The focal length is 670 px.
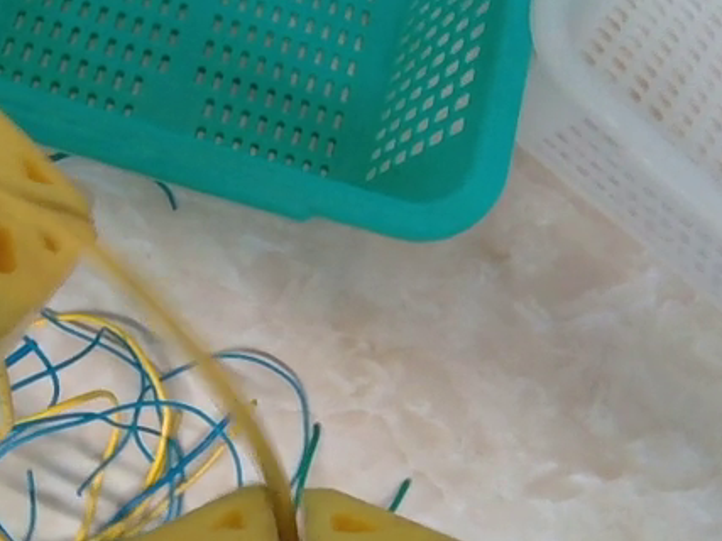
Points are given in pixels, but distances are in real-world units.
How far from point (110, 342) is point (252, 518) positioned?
9.06 inches

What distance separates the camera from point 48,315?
282 millimetres

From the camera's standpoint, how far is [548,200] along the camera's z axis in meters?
0.360

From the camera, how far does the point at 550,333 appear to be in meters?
0.344

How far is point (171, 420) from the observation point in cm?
28.8

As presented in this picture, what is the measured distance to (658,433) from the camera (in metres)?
0.349

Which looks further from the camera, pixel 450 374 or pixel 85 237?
pixel 450 374

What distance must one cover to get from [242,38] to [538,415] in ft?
0.776

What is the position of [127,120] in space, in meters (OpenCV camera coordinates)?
(-0.074, -0.048, 0.204)

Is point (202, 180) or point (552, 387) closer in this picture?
point (202, 180)

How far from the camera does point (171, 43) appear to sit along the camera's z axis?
0.321 meters

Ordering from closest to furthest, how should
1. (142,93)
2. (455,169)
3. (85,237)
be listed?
(85,237)
(455,169)
(142,93)

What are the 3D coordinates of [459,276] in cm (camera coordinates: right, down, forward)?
(4.8, 0.3, 33.7)

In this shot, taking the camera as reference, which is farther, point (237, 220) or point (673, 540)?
point (673, 540)

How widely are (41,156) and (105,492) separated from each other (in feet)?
0.690

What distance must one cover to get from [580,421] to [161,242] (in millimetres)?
222

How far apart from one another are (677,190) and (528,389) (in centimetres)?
12.6

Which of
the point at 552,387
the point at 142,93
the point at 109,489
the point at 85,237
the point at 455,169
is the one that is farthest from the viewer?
the point at 552,387

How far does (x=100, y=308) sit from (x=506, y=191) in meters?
0.210

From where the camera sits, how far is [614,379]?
1.143ft

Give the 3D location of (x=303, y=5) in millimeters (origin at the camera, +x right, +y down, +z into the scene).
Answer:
(-30, -136, 341)

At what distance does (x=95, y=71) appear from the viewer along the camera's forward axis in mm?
306

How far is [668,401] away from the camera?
0.354m
